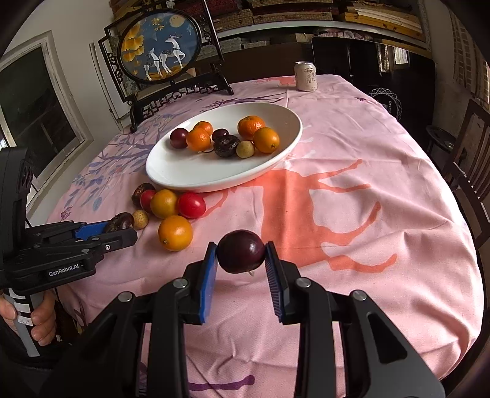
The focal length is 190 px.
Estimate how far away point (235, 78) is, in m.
1.123
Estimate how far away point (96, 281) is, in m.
0.166
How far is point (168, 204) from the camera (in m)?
0.204
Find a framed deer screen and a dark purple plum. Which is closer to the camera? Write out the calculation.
Framed deer screen: at (159, 49), depth ≈ 44.9 cm
Dark purple plum: at (241, 251), depth ≈ 10.9 cm
Comparison: 10.9 < 44.9
Answer: dark purple plum
